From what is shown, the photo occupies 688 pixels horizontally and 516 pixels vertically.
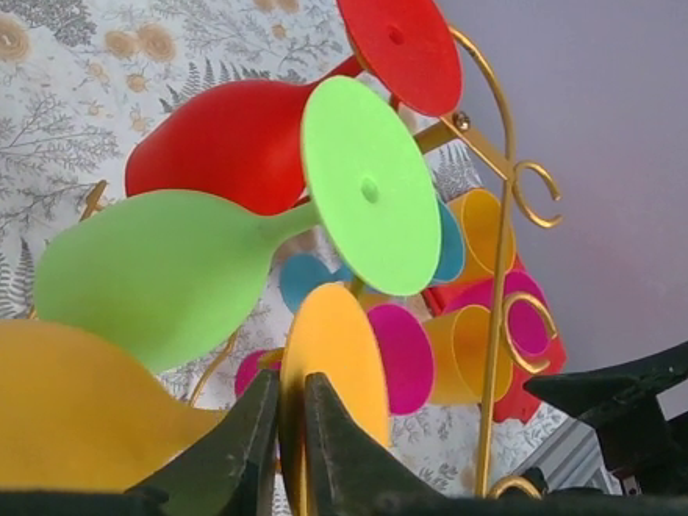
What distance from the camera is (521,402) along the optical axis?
786 mm

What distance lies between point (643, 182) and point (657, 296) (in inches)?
6.17

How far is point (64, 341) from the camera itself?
0.168 meters

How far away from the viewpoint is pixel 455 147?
91.1 centimetres

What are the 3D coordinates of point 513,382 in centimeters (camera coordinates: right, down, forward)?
(21.0, 15.6, 76.6)

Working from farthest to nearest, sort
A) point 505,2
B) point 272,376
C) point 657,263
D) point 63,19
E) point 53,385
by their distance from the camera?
point 505,2
point 657,263
point 63,19
point 53,385
point 272,376

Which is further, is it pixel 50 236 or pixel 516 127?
pixel 516 127

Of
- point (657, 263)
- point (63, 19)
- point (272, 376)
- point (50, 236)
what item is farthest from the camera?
point (657, 263)

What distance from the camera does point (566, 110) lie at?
2.898 feet

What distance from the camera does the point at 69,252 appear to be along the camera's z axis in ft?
0.826

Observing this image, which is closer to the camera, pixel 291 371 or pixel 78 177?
pixel 291 371

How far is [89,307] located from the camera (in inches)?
9.54

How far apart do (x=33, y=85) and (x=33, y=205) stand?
10.9 centimetres

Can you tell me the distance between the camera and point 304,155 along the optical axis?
17.8 centimetres

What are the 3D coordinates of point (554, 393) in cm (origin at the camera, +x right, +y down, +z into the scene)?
(14.9, 9.7, 43.8)

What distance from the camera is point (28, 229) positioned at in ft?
1.506

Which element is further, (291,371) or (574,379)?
(574,379)

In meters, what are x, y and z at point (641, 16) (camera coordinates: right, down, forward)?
(0.368, -0.298, 0.802)

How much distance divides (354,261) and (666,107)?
76.1 centimetres

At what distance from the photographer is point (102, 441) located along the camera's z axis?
0.532 feet

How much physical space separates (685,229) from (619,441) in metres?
0.474

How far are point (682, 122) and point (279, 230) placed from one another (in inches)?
28.92

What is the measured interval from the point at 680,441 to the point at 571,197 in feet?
1.752
